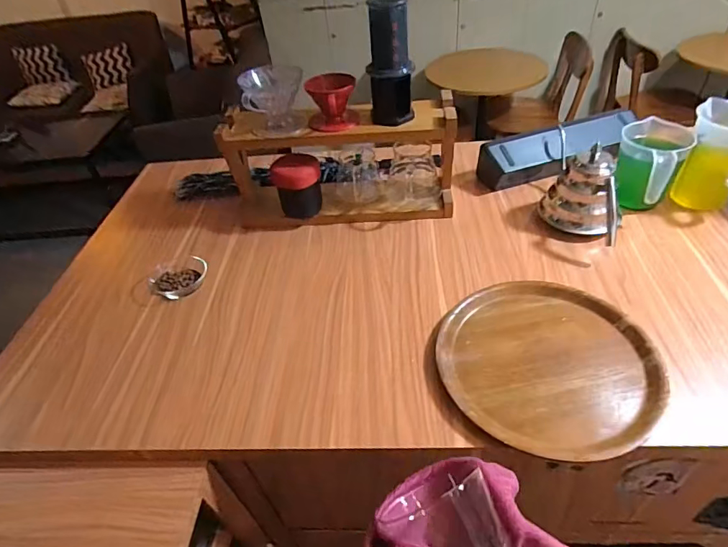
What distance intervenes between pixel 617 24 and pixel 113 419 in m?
2.690

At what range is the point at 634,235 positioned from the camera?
2.626ft

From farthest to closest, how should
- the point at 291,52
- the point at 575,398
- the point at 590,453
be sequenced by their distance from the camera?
the point at 291,52
the point at 575,398
the point at 590,453

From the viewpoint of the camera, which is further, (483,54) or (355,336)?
(483,54)

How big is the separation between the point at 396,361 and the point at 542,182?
0.544m

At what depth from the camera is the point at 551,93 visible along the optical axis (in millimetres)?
2406

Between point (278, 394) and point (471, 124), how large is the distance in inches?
82.09

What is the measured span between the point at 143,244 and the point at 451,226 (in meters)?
0.624

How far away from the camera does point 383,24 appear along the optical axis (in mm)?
710

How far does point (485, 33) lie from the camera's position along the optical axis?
2.270 meters

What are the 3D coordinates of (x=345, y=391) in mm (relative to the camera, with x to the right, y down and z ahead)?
(-26, 167, 626)

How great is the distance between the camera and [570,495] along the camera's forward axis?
2.109ft

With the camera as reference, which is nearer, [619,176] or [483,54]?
[619,176]

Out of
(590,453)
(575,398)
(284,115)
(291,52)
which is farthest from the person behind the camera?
(291,52)

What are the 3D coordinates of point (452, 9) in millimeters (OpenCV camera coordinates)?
(432, -1293, 2178)

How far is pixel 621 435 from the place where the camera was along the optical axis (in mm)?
535

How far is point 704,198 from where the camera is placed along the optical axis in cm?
83.4

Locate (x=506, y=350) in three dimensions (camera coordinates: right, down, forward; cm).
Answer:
(20.7, 11.2, 64.8)

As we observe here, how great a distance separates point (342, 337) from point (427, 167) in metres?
0.386

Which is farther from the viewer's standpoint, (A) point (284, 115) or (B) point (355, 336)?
(A) point (284, 115)

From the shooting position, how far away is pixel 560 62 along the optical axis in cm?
233.3

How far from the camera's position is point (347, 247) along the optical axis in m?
0.854

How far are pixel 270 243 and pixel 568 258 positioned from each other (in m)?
0.555
